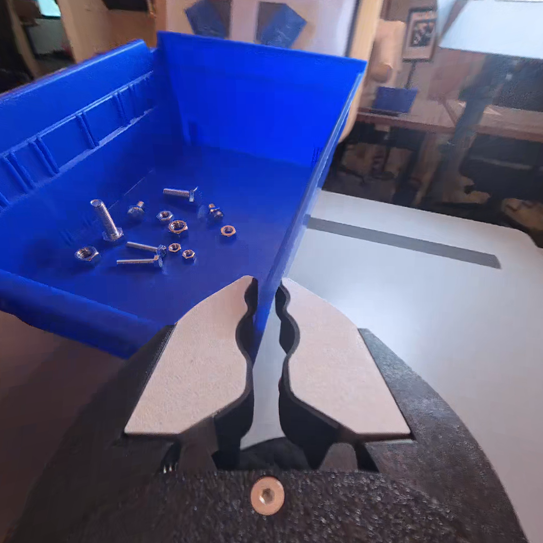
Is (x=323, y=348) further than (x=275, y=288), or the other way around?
(x=275, y=288)

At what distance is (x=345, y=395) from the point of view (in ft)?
0.229

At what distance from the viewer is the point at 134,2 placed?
1739mm

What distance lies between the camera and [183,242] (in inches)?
9.88

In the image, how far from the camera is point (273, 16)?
458 mm

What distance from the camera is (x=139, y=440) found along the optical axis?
0.059 m

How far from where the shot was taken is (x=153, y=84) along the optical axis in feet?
0.995

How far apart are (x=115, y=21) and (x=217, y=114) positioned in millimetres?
2191

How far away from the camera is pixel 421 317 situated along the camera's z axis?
0.399m

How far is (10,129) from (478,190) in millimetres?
2401

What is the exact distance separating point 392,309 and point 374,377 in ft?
1.201

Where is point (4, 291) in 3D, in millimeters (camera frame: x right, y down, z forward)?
(-131, 11, 138)

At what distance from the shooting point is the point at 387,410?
65 mm

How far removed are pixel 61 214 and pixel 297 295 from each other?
22.1 centimetres

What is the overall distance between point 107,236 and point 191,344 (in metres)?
0.202

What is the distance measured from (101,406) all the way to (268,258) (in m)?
0.187

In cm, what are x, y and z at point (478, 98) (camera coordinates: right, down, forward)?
(39.3, -32.1, 57.9)

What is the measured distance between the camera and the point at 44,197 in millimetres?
216

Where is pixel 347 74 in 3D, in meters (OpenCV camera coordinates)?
(0.070, -0.177, 0.281)
